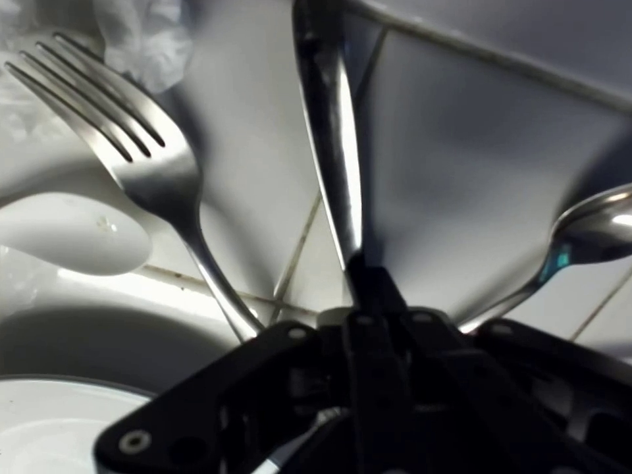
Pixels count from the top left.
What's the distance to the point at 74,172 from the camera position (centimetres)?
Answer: 15.6 cm.
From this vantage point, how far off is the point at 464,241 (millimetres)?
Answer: 167 mm.
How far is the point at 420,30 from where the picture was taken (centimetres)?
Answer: 13.2 cm.
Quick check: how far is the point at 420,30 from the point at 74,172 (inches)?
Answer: 4.6 in.
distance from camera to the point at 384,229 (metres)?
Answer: 0.165 m.
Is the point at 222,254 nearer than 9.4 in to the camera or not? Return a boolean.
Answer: True
